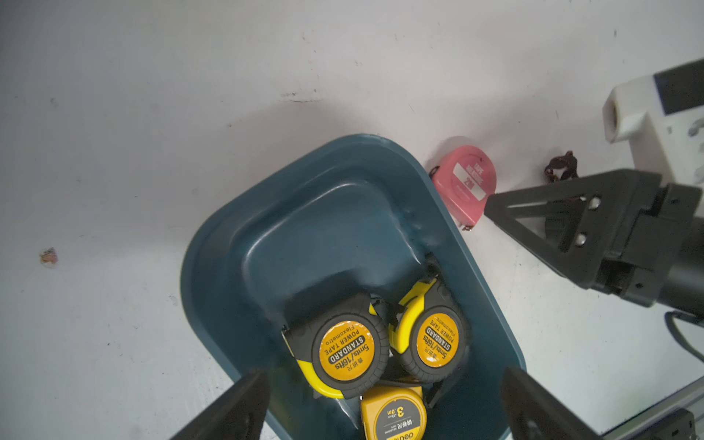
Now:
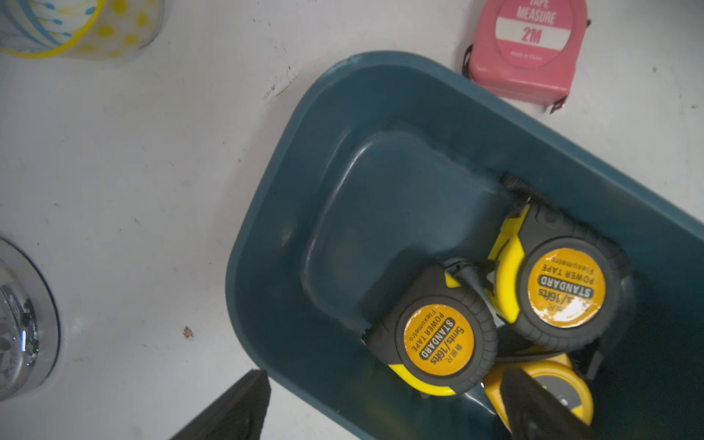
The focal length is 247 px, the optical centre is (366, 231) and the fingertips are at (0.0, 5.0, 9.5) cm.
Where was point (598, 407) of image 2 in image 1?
[426, 431]
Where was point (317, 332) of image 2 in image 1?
[241, 311]
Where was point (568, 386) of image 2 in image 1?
[416, 410]
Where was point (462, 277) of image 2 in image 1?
[377, 309]
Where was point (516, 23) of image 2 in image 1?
[464, 172]
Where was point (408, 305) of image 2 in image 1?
[335, 315]
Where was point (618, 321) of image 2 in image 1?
[456, 372]
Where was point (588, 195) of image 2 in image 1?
[467, 288]
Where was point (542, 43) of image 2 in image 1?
[472, 191]
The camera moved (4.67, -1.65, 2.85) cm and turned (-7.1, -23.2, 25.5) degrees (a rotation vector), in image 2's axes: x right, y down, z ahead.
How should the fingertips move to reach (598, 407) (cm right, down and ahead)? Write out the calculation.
In image 1: (426, 431)
Lens distortion: small, but non-square pixels can throw off triangulation
Estimated depth ≈ 15.9 cm
Right of the camera ≈ 15.0 cm
Down from the camera ≈ 10.7 cm
Offset = (right, down, depth) − fingertips = (15.0, 10.7, 15.9) − (0.0, 5.0, 9.5) = (15.0, 5.7, 6.4) cm
Would closing now pinch that exact spot? no
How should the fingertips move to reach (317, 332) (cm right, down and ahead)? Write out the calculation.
In image 1: (241, 311)
Lens distortion: small
Without the rotation = (241, 311) rotated by (7.1, 23.2, -25.5) degrees = (383, 294)
Disparity in x = 383 − 317 = 66 px
Pixels from centre = 383 − 366 = 17 px
Depth = (focal length × move right − pixels from centre × move ahead) / disparity = (247 × 4.67 − 17 × 2.85) / 66 = (1153.49 − 48.45) / 66 = 1105.04 / 66 = 16.7 cm
Right of the camera ≈ -3.3 cm
Down from the camera ≈ 6.4 cm
Offset = (right, down, depth) − fingertips = (-3.3, 6.4, 16.7) − (0.0, 5.0, 9.5) = (-3.3, 1.4, 7.2) cm
Would closing now pinch that exact spot? no
